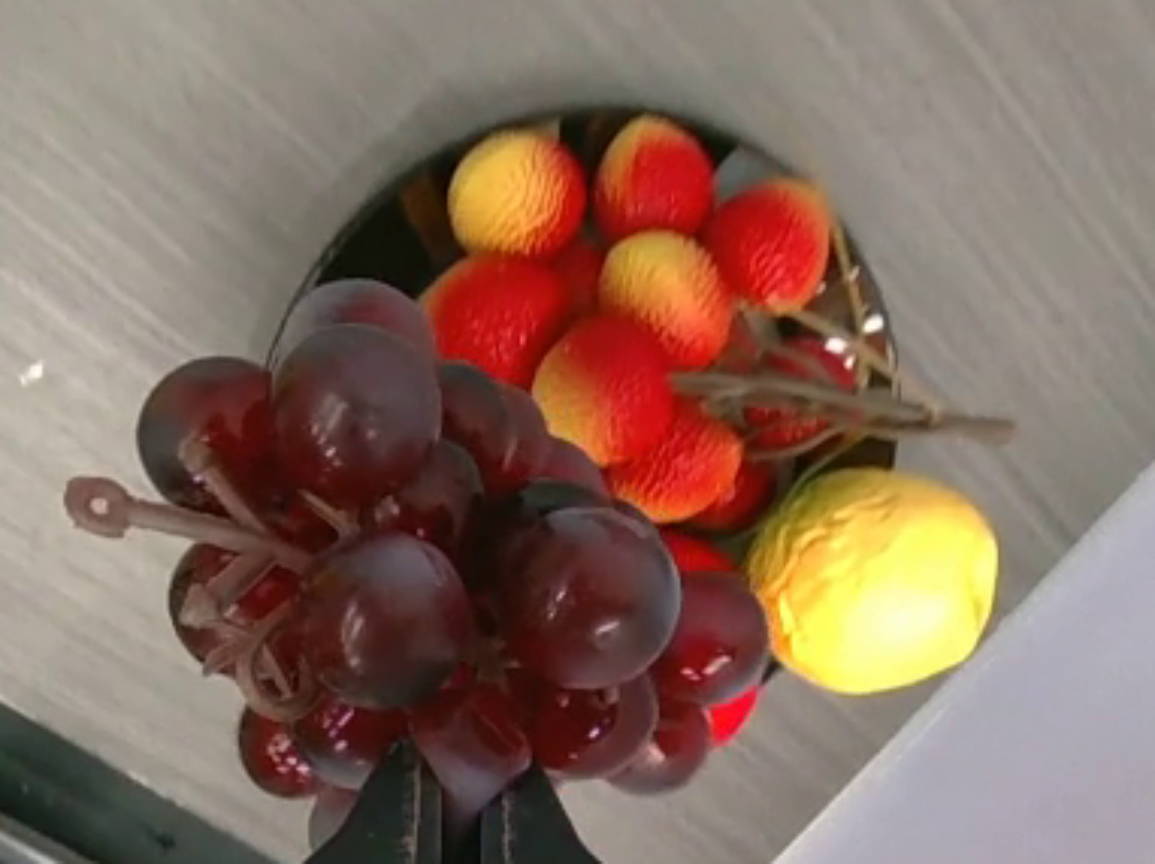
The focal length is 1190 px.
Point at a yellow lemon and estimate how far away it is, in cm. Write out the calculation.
Location: (875, 578)
Endpoints: (842, 470), (914, 685)
Size in pixels = sqrt((914 - 842)^2 + (685 - 470)^2) = 227 px
Real size: about 7.1 cm
Distance from the camera = focal length * real size / size in pixels = 1190 * 7.1 / 227 = 37.2 cm
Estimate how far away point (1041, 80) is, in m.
0.407
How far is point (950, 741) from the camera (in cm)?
53.0
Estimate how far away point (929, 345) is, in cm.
43.6
